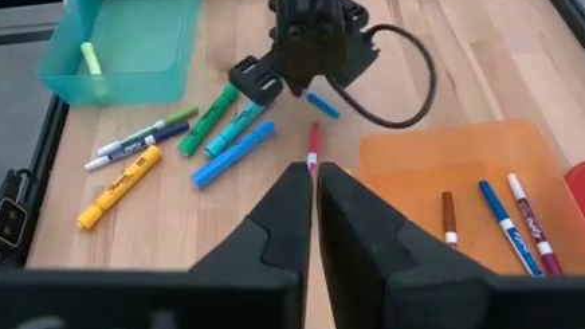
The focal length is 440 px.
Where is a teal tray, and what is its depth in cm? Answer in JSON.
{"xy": [132, 10], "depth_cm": 72.2}
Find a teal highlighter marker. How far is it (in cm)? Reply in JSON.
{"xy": [218, 145], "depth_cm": 52.5}
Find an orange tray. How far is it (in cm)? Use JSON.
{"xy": [417, 164], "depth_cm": 49.8}
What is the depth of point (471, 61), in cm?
59.2
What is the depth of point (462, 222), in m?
0.46
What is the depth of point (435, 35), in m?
0.63
